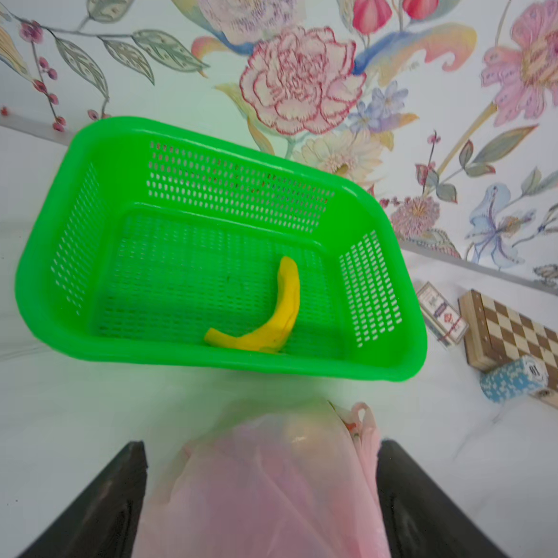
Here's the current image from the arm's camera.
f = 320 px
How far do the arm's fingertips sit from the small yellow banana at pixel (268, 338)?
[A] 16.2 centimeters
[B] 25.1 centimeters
[B]
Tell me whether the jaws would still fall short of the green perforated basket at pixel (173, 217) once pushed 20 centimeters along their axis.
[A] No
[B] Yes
[B]
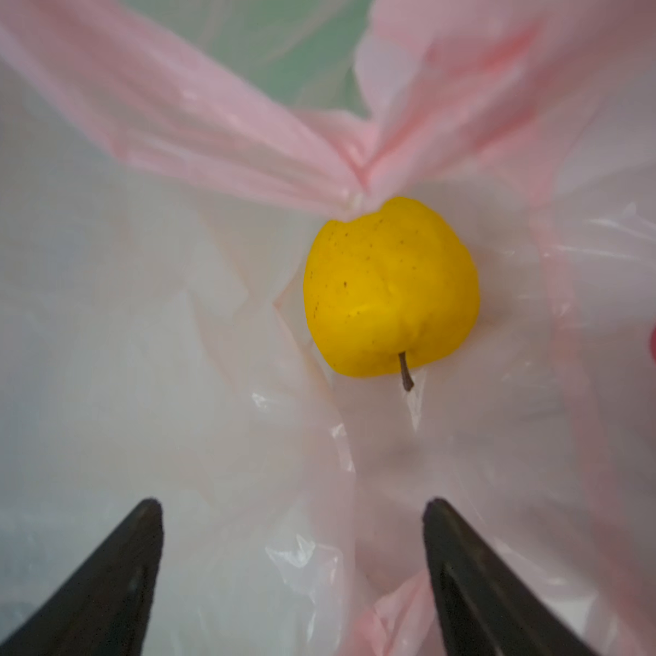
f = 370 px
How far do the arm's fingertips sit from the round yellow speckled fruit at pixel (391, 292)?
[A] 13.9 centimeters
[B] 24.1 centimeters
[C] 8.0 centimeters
[C]
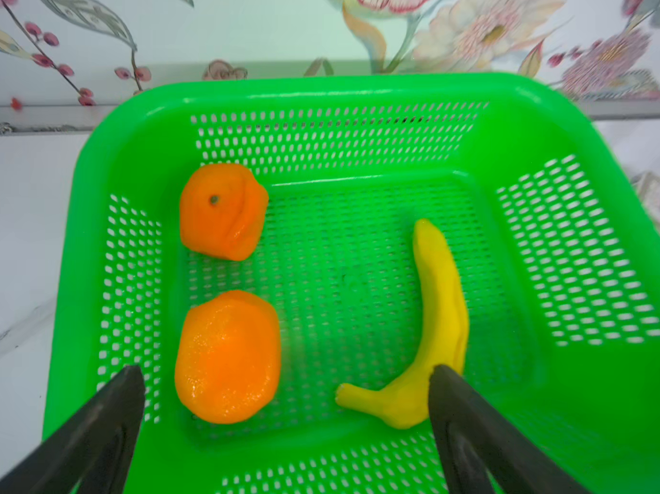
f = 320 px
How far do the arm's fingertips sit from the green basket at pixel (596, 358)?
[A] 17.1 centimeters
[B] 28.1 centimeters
[B]
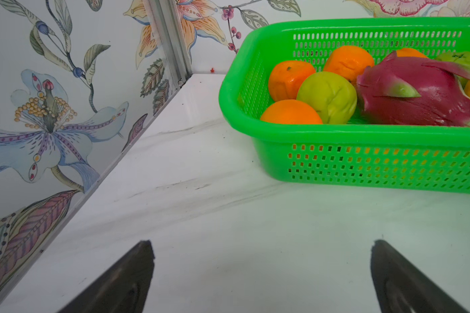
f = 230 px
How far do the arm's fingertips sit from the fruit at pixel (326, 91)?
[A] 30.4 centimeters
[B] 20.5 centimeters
[B]
